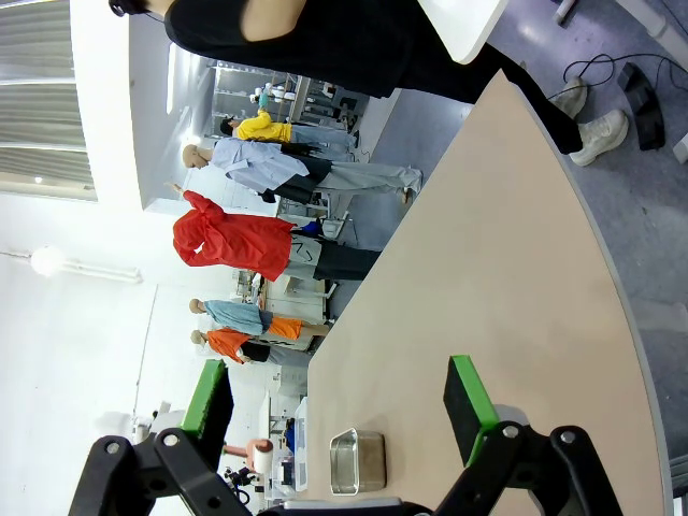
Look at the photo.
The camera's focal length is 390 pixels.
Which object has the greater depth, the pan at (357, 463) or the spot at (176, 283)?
the spot at (176, 283)
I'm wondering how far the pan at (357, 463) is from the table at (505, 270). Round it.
approximately 42 cm
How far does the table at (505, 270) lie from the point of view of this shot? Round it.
approximately 42 cm
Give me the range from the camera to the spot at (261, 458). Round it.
approximately 82 cm
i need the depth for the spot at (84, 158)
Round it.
approximately 403 cm
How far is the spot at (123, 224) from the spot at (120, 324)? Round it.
approximately 142 cm
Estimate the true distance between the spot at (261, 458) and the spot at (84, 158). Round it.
approximately 482 cm
